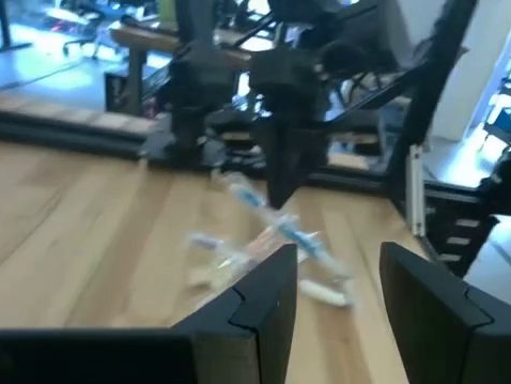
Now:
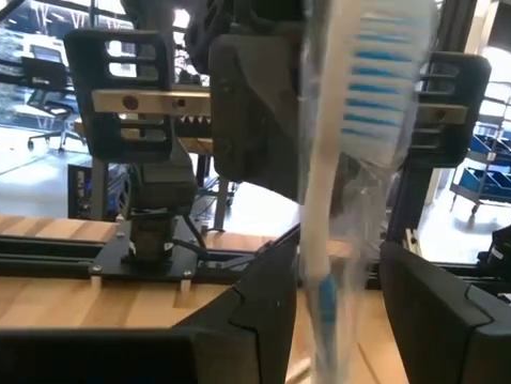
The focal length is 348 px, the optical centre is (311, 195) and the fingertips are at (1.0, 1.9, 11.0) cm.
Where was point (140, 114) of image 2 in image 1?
[192, 15]
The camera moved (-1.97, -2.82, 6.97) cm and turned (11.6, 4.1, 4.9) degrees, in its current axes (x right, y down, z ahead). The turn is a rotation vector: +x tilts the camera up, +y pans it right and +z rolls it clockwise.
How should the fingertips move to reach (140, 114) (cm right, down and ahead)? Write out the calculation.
In image 1: (192, 15)
Lens distortion: small
With the camera's turn undone = (192, 15) rotated by (-11.6, -4.1, -4.9) degrees = (162, 104)
Disparity in x = 162 - 140 = 22 px
Pixels from centre = 162 - 311 = -149 px
Depth = (focal length * move right - pixels from centre * move ahead) / disparity = (348 * (-1.97) - (-149) * 6.97) / 22 = (-685.56 - (-1038.53)) / 22 = 352.97 / 22 = 16.0 cm
Right of the camera = (x - centre x) * depth / focal length = (140 - 311) * 16.0 / 348 = -7.9 cm
Down from the camera = (y - centre y) * depth / focal length = (114 - 195) * 16.0 / 348 = -3.7 cm
From the fingertips = (right, down, depth) - fingertips = (-7.9, -3.7, 16.0) - (1.0, 1.9, 11.0) = (-8.9, -5.6, 5.0) cm
Between the fingers? no
